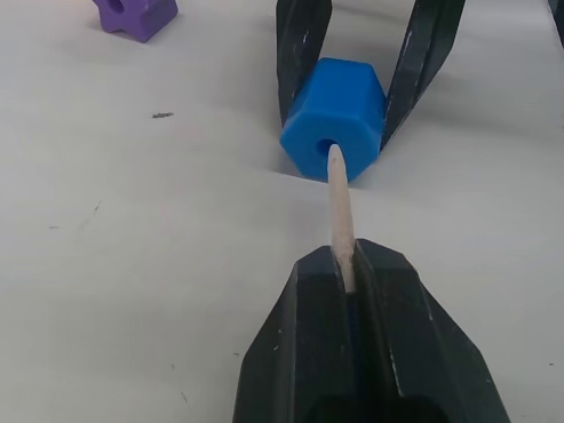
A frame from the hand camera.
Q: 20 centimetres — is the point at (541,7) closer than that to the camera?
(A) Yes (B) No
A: (B)
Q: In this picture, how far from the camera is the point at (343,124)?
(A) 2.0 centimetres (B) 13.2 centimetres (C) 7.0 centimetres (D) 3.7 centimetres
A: (B)
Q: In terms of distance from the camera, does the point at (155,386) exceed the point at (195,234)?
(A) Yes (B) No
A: (B)
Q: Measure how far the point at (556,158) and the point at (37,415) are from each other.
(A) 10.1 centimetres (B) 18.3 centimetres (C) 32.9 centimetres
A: (B)
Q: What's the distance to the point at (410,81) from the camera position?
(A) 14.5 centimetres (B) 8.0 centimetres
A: (A)
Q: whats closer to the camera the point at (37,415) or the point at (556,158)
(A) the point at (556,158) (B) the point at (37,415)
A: (B)
